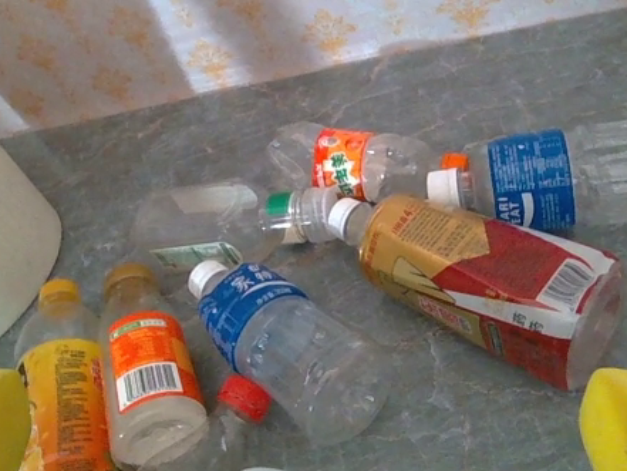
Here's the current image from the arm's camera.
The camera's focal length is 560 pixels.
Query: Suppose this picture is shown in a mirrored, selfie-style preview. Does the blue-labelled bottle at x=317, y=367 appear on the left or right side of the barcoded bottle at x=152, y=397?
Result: left
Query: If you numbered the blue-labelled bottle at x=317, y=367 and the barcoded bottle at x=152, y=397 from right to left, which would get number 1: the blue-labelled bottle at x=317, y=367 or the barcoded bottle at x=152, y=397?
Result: the blue-labelled bottle
